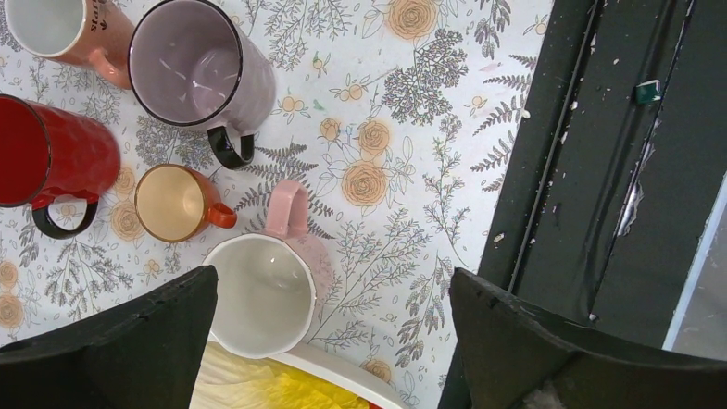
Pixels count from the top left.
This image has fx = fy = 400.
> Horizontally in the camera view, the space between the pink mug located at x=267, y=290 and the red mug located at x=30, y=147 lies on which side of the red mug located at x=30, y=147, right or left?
right
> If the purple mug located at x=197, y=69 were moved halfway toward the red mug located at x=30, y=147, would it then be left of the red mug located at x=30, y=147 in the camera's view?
no
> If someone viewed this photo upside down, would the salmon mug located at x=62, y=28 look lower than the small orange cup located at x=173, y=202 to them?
yes
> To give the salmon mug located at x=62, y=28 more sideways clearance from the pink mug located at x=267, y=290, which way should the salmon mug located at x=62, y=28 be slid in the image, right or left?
left
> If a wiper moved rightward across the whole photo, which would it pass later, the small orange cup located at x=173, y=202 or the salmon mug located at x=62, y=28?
the small orange cup
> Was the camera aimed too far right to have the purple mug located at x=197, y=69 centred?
yes
